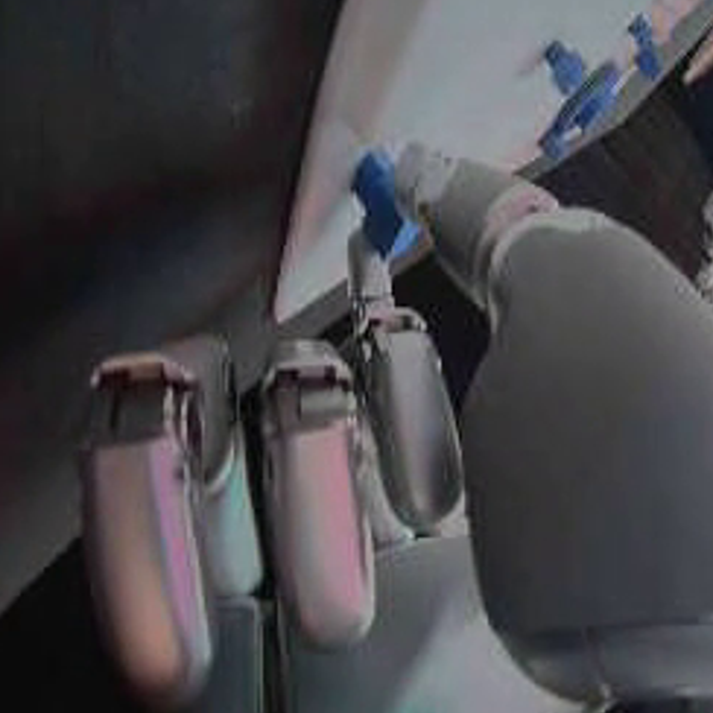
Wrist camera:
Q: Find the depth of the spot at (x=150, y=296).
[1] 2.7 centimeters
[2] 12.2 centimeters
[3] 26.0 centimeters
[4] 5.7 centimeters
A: 2
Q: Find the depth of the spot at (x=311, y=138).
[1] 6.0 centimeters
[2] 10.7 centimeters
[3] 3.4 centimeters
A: 2
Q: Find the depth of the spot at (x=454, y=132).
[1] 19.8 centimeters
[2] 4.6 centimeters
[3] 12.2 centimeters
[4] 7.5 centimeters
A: 3
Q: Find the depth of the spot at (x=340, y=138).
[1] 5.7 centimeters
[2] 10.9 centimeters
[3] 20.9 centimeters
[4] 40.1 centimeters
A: 2
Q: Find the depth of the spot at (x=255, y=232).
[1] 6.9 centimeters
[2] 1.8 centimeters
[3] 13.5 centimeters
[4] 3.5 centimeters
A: 3
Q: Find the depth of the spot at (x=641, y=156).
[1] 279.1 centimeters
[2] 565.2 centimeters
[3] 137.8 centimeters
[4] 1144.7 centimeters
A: 3
